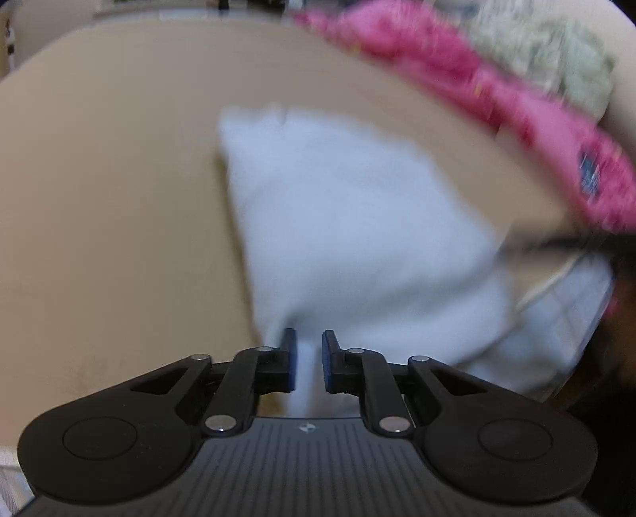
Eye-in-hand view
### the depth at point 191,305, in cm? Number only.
18

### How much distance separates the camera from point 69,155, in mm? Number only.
220

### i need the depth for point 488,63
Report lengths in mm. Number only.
757

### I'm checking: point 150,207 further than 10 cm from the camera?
Yep.

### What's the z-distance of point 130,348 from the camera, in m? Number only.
0.15

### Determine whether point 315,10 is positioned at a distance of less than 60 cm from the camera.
Nope.

